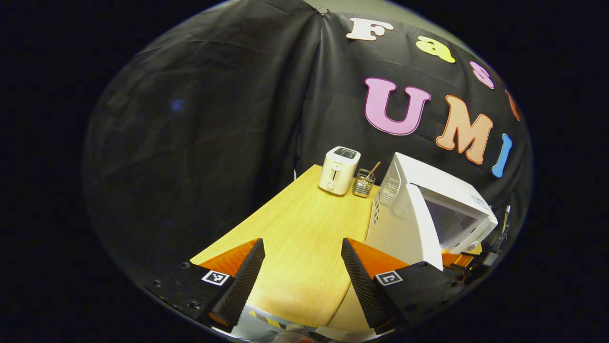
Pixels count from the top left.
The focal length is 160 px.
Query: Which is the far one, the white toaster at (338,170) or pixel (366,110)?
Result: Pixel (366,110).
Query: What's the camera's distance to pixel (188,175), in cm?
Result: 33.2 centimetres.
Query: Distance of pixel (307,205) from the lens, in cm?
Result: 50.0 centimetres.
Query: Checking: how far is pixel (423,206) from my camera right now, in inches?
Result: 7.4 inches.
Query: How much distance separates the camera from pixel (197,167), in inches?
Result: 13.9 inches.
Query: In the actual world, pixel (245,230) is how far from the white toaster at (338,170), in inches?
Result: 15.0 inches.
